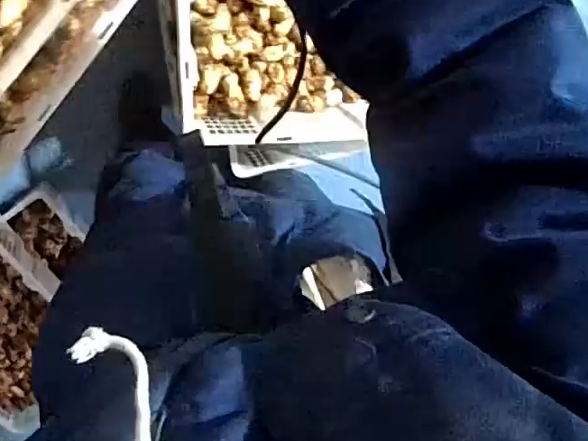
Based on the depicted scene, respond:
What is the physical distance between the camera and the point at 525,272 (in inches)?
8.80

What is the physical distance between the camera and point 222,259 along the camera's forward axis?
491 mm

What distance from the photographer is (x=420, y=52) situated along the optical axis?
10.78 inches

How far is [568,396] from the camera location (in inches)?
6.85

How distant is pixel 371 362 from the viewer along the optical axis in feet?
0.722

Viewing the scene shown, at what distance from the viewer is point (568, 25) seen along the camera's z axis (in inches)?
10.14

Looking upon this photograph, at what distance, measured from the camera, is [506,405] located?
17.4 centimetres

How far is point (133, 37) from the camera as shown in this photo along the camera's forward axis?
1.164 m

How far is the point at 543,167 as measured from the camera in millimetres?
239
